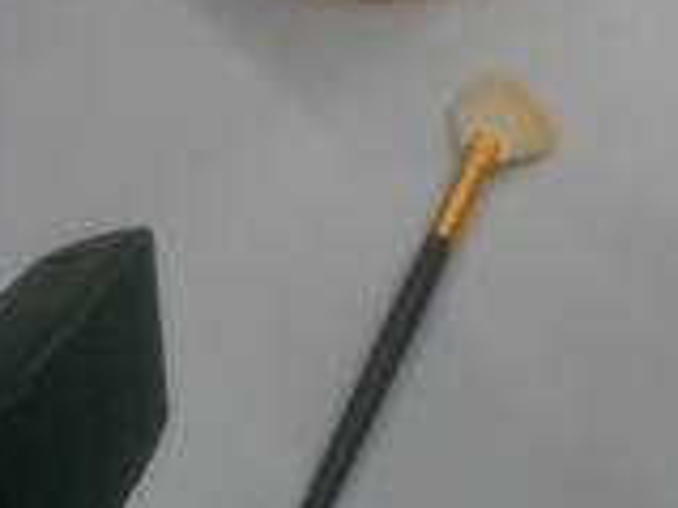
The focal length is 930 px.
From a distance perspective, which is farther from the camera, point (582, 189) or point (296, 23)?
point (296, 23)

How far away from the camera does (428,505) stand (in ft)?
0.694

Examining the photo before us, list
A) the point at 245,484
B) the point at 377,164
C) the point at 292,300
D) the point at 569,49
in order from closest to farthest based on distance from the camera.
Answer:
the point at 245,484, the point at 292,300, the point at 377,164, the point at 569,49

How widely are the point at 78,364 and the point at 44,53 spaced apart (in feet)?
0.694

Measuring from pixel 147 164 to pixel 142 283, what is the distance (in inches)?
6.50

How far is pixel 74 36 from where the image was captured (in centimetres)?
27.5

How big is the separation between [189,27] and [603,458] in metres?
0.169

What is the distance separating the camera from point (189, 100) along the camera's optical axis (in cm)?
26.4

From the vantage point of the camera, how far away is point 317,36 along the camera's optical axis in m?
0.278

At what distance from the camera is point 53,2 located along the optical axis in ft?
0.922

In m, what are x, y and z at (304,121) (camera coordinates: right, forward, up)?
(-0.009, 0.262, 0.037)

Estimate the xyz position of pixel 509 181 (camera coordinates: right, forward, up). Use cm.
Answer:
(4.8, 25.4, 2.0)

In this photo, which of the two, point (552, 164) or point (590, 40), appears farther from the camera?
point (590, 40)

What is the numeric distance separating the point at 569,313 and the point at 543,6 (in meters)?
0.106

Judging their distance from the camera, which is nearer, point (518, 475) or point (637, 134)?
point (518, 475)

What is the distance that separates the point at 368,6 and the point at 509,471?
14.7cm

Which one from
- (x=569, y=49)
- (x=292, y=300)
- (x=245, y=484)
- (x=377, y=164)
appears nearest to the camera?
(x=245, y=484)

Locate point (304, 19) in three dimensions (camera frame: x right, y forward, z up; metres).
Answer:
(-0.010, 0.280, 0.071)

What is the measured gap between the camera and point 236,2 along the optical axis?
0.283 m

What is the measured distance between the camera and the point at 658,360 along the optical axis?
0.753 feet

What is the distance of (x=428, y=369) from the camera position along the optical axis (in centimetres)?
22.8

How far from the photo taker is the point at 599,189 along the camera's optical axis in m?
0.254

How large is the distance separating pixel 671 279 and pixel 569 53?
0.079 m
